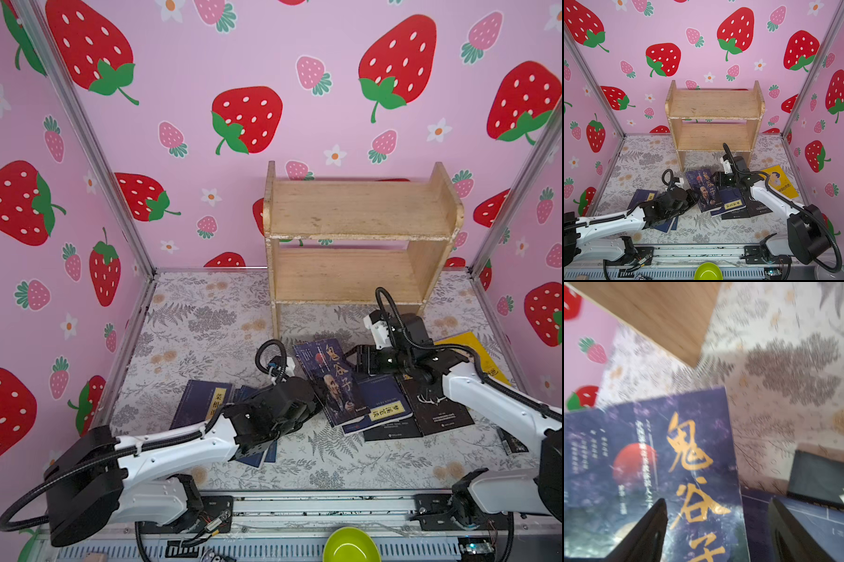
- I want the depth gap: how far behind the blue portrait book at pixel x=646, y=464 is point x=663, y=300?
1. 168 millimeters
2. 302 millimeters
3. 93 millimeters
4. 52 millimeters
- 3
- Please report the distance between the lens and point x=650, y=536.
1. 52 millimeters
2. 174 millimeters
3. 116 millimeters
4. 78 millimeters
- 4
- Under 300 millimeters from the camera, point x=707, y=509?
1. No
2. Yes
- 2
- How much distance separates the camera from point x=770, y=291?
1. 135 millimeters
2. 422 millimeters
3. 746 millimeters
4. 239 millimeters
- 4
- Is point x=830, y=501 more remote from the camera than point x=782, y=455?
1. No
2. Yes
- 1
